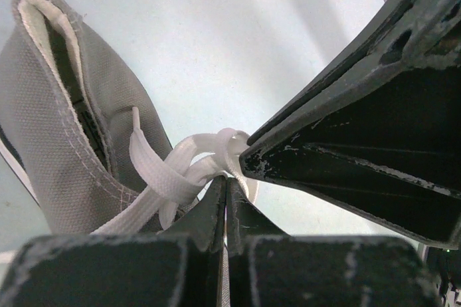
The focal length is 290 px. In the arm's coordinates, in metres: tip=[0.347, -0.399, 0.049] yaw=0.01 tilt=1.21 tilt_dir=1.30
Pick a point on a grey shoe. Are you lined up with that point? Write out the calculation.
Grey shoe: at (65, 90)
Going straight down, the gripper lands at: (225, 182)
Offset right in the image ~ -0.080 m
Offset up in the image ~ 0.021 m
Image right, in the arm's axes = (cos(yaw), sin(yaw)) = (cos(0.01), sin(0.01)) = (1.000, 0.010)
Image up, in the arm's axes = (-sin(yaw), cos(yaw)) = (-0.010, 1.000)
Move = offset right * image right + offset up * image up = -0.080 * (1.000, 0.010) + 0.021 * (-0.010, 1.000) = (-0.080, 0.020) m
Target = tip + move = (0.347, -0.399) + (-0.080, 0.020) = (0.267, -0.379) m
Length of the move = sqrt((-0.080)**2 + 0.020**2) = 0.082 m
Lined up (within 0.02 m)? 0.082 >= 0.02, so no
